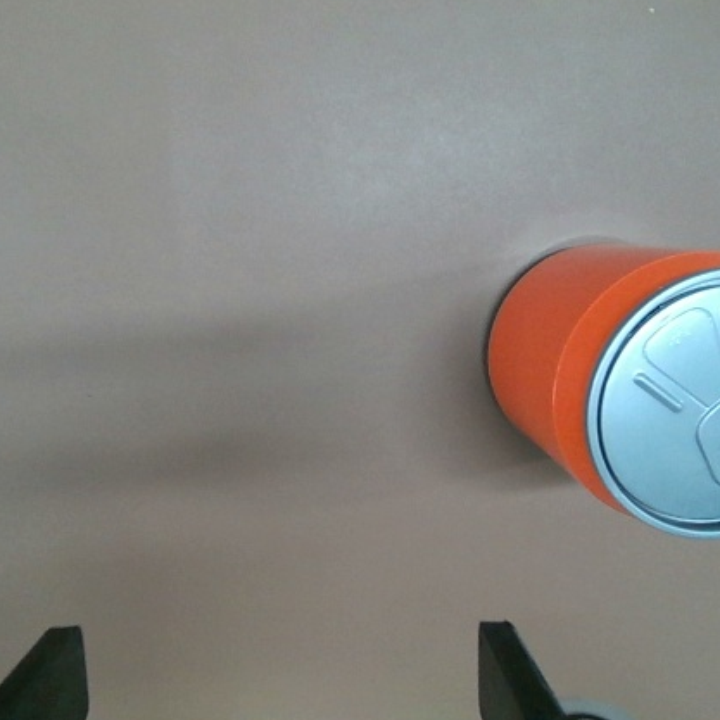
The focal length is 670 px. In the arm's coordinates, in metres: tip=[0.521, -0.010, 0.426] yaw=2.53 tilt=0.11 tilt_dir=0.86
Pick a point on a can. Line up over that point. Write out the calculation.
Can: at (689, 382)
Spot straight below the gripper: (314, 349)
Offset right in the image ≈ 0.221 m
Offset up in the image ≈ 0.013 m (measured parallel to the ground, though from here the point appears below the landing spot)
Image right, in the arm's axes = (cos(yaw), sin(yaw)) = (cos(2.53), sin(2.53)) = (-0.819, 0.574)
Image up, in the arm's axes = (-sin(yaw), cos(yaw)) = (-0.574, -0.819)
Move = offset right × image right + offset up × image up = 0.221 × (-0.819, 0.574) + 0.013 × (-0.574, -0.819) = (-0.188, 0.116) m
New position = tip + move = (0.521, -0.010) + (-0.188, 0.116) = (0.333, 0.106) m
Length of the move = √((-0.188)² + 0.116²) = 0.221 m
Lined up already (within 0.02 m)? 0.221 ≥ 0.02, so no
